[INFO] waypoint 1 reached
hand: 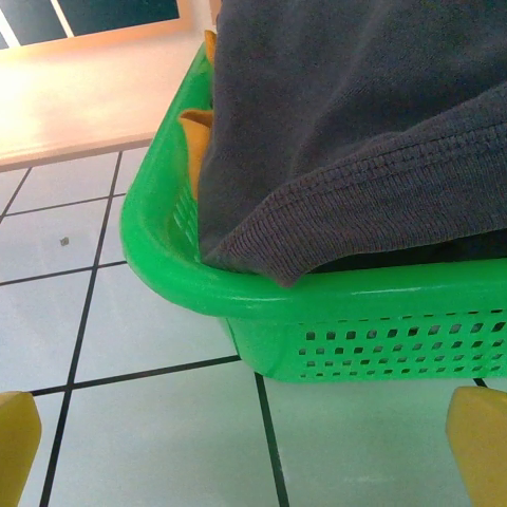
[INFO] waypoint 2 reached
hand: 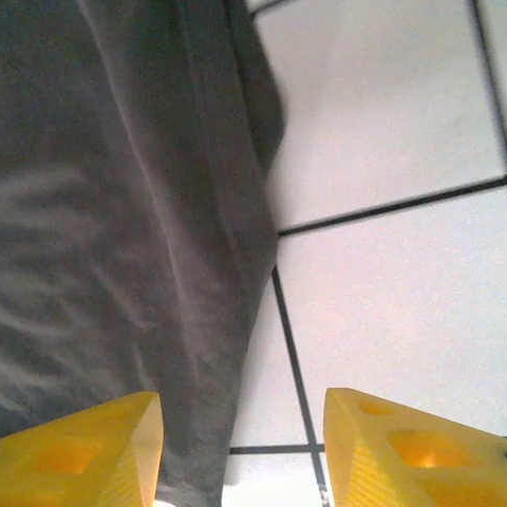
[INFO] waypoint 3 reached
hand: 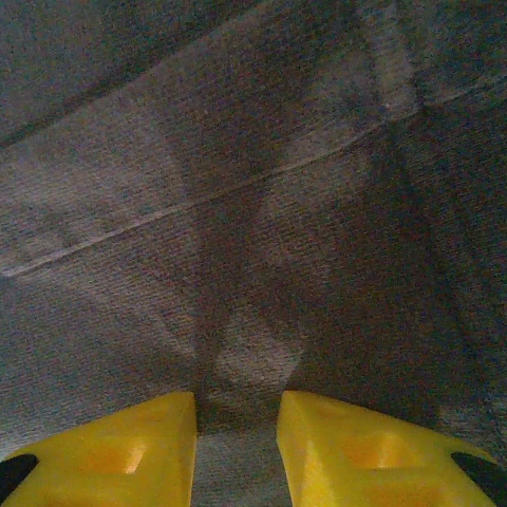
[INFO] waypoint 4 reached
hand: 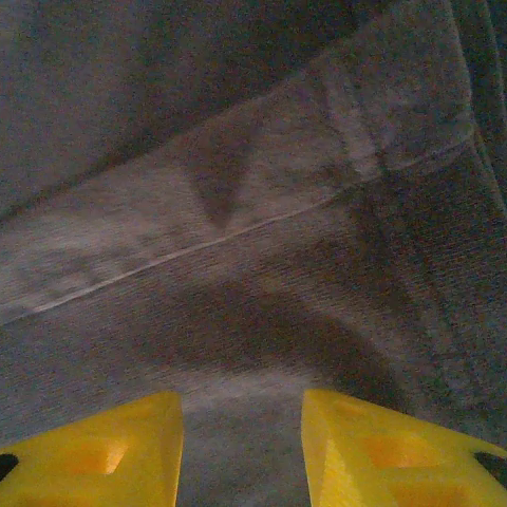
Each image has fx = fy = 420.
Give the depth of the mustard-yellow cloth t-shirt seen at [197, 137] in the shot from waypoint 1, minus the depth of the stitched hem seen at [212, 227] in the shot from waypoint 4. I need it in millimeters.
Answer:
101 mm
